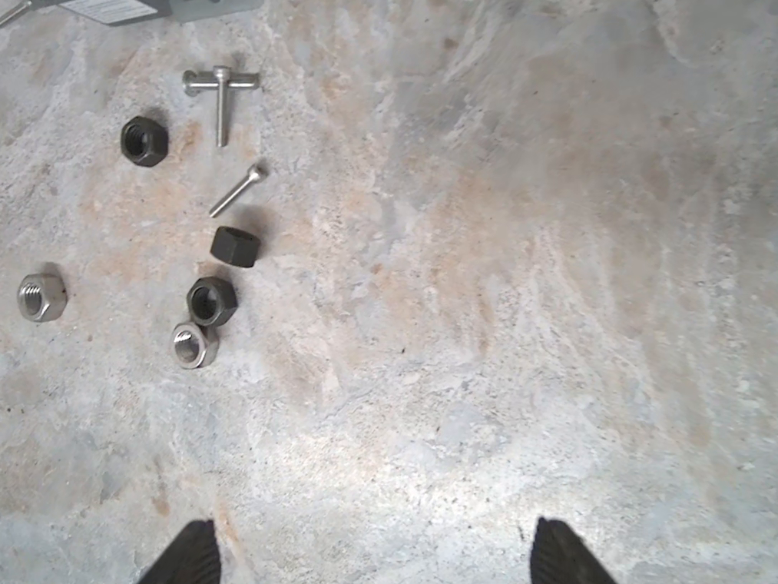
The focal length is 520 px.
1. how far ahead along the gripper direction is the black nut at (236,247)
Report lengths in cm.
14.9 centimetres.
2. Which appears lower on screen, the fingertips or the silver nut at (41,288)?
The fingertips.
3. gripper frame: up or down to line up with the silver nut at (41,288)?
Down.
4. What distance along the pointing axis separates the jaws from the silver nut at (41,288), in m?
0.191 metres.
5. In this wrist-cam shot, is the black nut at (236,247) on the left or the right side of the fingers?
Left.
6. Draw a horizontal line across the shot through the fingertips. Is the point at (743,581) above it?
No.
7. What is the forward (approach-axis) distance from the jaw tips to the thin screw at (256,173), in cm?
17.2 centimetres.
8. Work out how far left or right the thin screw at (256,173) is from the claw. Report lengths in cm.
5.2 centimetres to the left.
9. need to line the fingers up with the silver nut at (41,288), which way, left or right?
Left.
